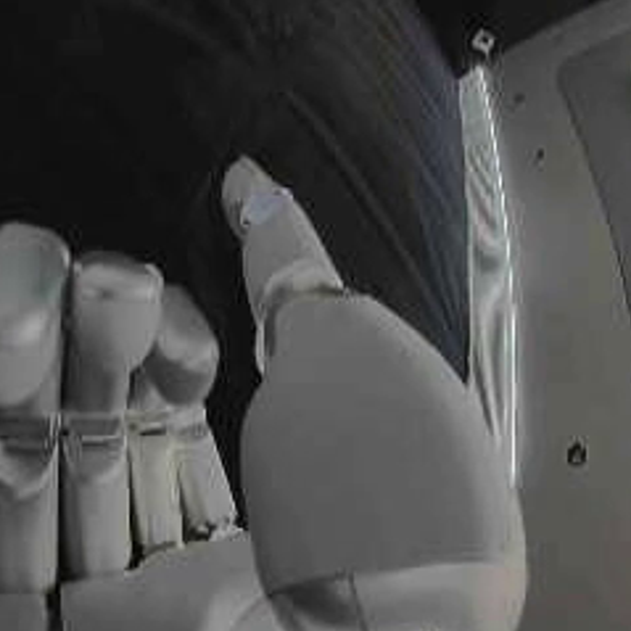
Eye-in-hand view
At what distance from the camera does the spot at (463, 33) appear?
approx. 2.67 m
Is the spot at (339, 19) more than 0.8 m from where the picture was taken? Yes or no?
yes
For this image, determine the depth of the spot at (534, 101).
approx. 2.29 m
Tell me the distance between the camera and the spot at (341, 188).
approx. 1.12 m
